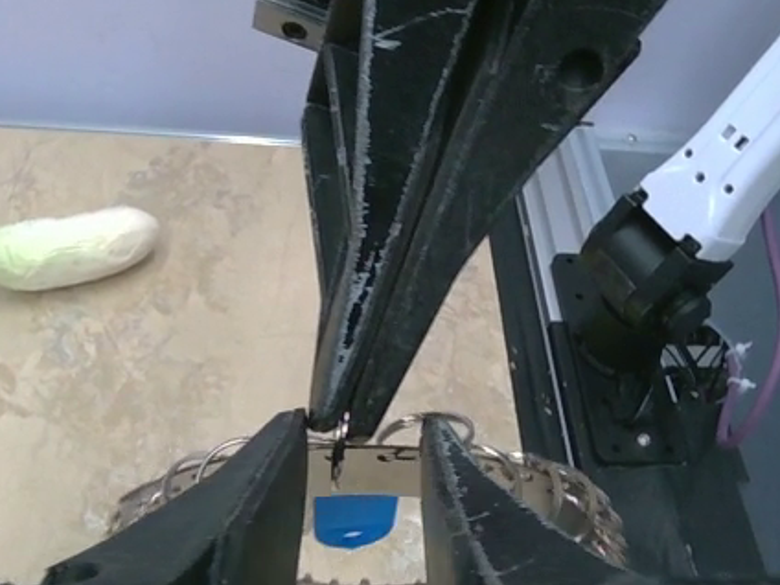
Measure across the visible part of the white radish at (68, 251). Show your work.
True size ≈ 4.9 cm
Edge pixels: (63, 218), (73, 284)
Size in pixels = √((73 - 63)² + (284 - 218)²) = 67 px
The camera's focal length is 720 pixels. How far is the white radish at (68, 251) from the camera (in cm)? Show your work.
Depth = focal length · true size / size in pixels = 720 · 4.9 / 67 = 52.7 cm
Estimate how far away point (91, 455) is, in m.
0.478
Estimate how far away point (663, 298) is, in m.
0.456
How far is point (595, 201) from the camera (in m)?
0.690
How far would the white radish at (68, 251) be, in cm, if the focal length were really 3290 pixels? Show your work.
Depth = focal length · true size / size in pixels = 3290 · 4.9 / 67 = 240.6 cm
